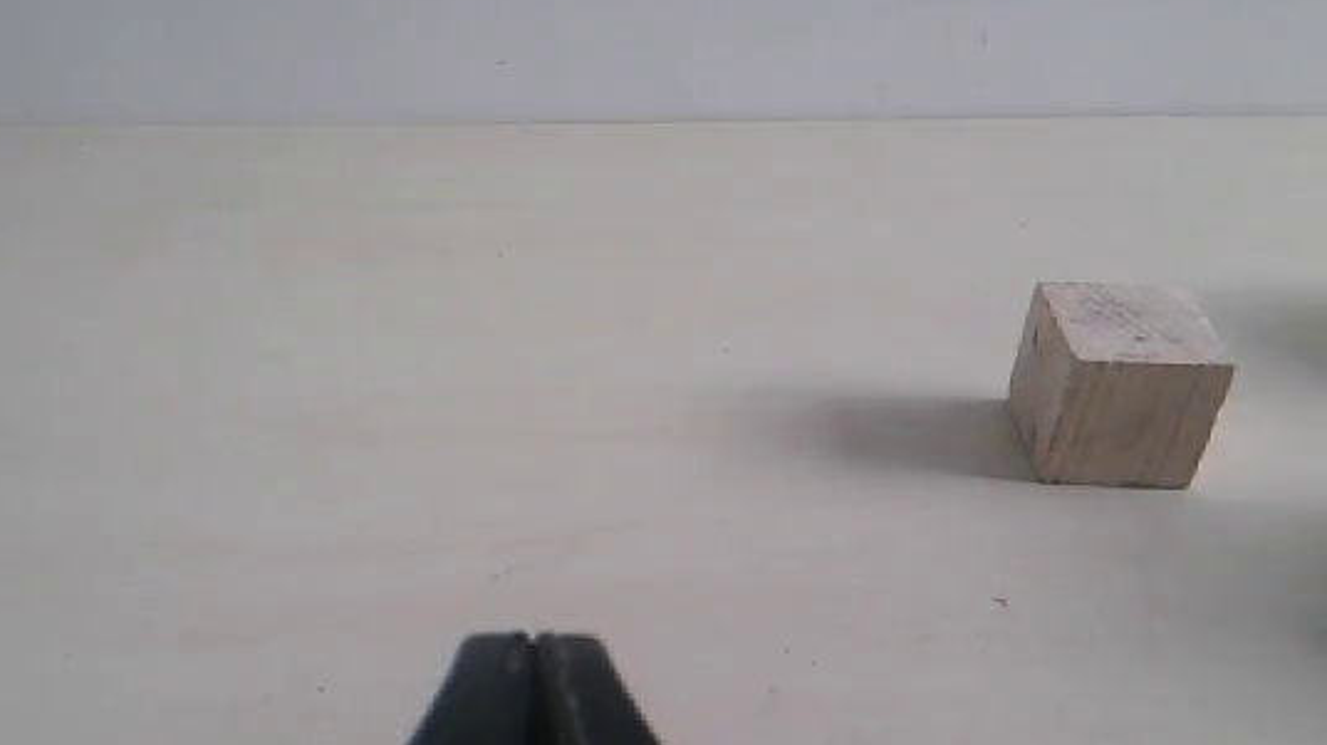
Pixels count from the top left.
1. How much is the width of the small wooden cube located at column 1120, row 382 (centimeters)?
6.9 centimeters, roughly.
